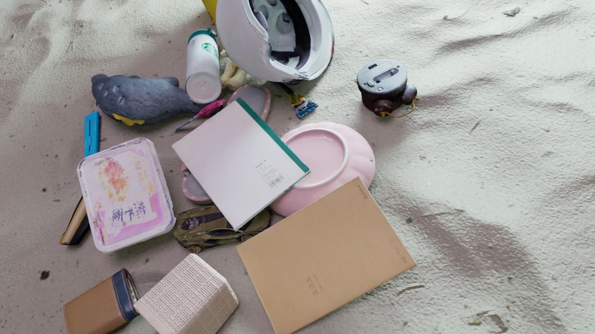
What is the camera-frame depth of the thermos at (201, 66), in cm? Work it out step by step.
Opposite edges: (199, 29), (205, 103)
Actual size parallel to the image plane ≈ 14.9 cm
Size in the image = sqrt((205 - 199)^2 + (103 - 29)^2) = 74 px
Focal length ≈ 510 px
Distance from the camera = focal length * actual size / size in the image = 510 * 14.9 / 74 = 102.7 cm
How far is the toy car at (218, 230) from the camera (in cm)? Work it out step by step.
Opposite edges: (173, 235), (270, 212)
Actual size parallel to the image plane ≈ 15.8 cm
Size in the image = sqrt((270 - 173)^2 + (235 - 212)^2) = 100 px
Distance from the camera = focal length * actual size / size in the image = 510 * 15.8 / 100 = 80.6 cm
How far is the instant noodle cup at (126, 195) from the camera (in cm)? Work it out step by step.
Opposite edges: (110, 147), (140, 242)
Actual size parallel to the image plane ≈ 16.8 cm
Size in the image = sqrt((140 - 110)^2 + (242 - 147)^2) = 100 px
Distance from the camera = focal length * actual size / size in the image = 510 * 16.8 / 100 = 85.7 cm
